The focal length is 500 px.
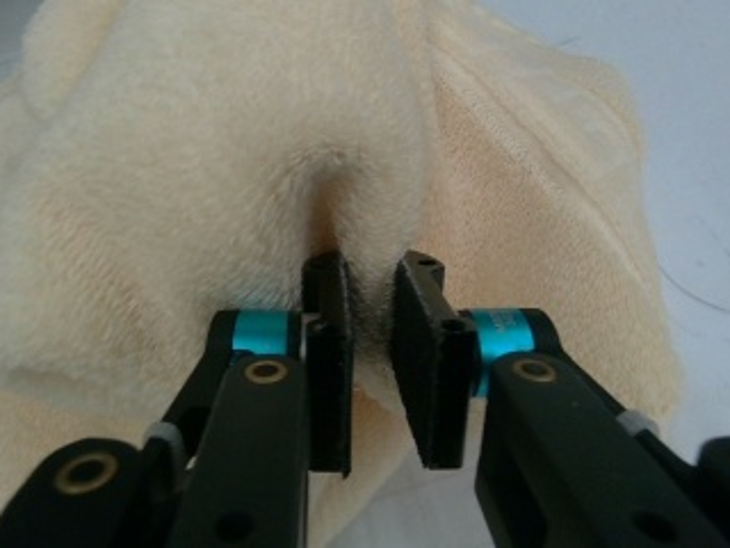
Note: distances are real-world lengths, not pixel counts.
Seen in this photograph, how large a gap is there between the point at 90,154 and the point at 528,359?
3.15 inches

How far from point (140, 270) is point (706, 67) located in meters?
0.246

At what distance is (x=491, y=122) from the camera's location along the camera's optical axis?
0.461 feet

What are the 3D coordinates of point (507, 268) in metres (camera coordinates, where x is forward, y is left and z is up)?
(0.142, -0.039, 0.002)

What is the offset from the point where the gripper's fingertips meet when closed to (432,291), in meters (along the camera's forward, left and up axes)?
(-0.023, -0.014, 0.003)

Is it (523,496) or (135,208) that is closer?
(523,496)

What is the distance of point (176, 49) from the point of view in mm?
85

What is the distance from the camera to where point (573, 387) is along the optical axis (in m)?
0.067

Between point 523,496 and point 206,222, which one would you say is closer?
point 523,496

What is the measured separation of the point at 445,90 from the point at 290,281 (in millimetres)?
78

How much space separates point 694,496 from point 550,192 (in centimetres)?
9.4

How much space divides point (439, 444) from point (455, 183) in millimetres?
80

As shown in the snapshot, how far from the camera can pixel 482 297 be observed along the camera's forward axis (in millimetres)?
144

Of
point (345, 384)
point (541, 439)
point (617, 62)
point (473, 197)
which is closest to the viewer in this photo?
point (541, 439)

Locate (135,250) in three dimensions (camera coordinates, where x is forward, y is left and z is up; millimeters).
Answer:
(89, 43, 4)

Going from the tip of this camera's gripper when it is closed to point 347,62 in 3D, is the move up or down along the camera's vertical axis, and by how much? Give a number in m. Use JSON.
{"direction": "up", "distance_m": 0.044}

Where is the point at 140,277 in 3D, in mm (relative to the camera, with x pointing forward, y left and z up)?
(91, 43, -1)

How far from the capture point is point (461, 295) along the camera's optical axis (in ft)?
0.472

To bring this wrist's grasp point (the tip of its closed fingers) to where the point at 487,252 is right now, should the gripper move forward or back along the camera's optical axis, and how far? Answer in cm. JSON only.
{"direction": "forward", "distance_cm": 3.1}

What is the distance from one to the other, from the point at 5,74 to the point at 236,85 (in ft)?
0.860

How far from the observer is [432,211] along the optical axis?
137mm

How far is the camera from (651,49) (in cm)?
23.3

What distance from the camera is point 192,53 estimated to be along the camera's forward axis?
8.5 centimetres

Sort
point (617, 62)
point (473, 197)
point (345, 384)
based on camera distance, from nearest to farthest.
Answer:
point (345, 384)
point (473, 197)
point (617, 62)

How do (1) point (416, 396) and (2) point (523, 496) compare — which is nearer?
(2) point (523, 496)

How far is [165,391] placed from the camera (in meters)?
0.107

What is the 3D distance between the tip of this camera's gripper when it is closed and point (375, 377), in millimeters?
18
